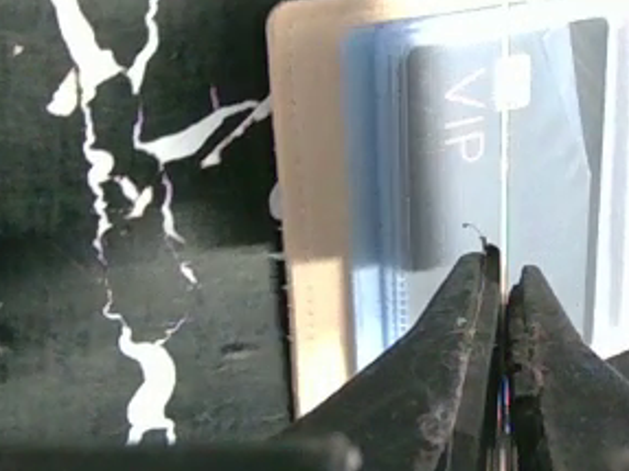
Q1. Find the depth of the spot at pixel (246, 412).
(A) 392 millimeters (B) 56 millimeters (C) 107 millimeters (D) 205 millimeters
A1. D

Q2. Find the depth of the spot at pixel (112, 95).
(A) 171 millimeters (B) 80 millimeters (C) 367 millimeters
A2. A

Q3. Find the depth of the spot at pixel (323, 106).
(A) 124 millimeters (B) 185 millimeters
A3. B

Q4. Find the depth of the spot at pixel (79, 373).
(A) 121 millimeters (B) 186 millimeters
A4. B

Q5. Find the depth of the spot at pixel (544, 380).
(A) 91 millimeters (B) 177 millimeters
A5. A

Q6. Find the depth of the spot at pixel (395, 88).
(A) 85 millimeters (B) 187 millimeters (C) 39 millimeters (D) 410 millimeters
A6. B

